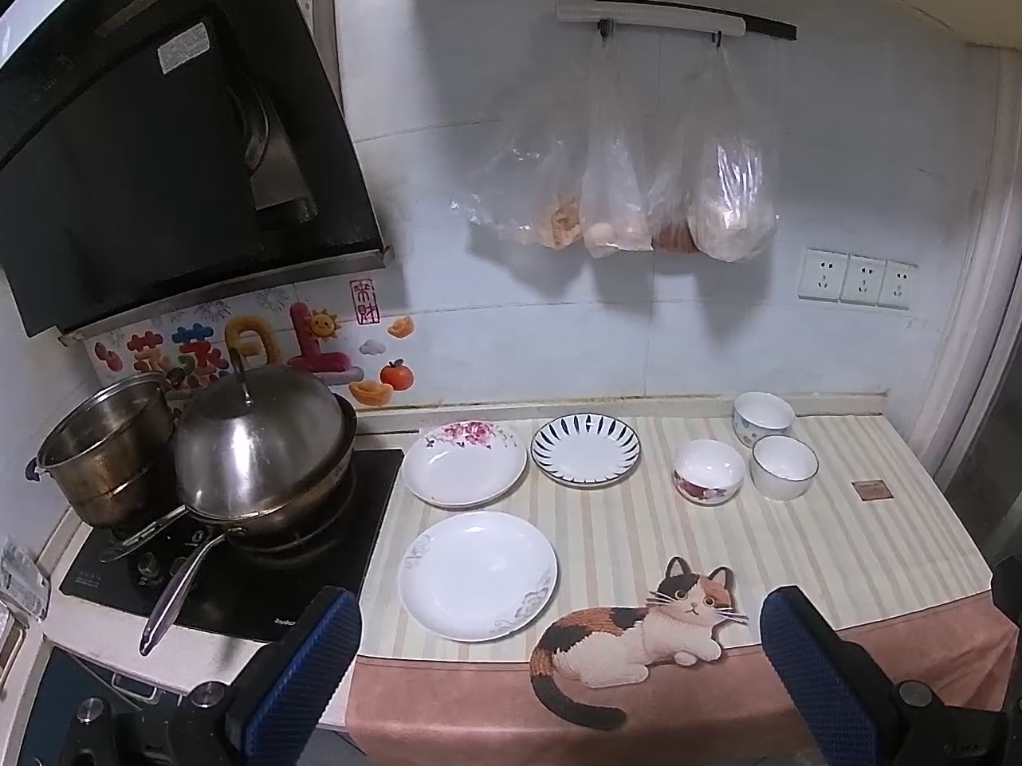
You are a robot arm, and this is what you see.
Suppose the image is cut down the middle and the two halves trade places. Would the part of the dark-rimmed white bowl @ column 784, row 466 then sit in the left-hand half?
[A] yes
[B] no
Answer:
A
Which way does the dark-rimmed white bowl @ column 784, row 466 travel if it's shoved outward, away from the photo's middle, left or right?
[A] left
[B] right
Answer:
B
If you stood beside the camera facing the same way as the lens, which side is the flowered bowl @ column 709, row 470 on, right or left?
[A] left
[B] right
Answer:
B
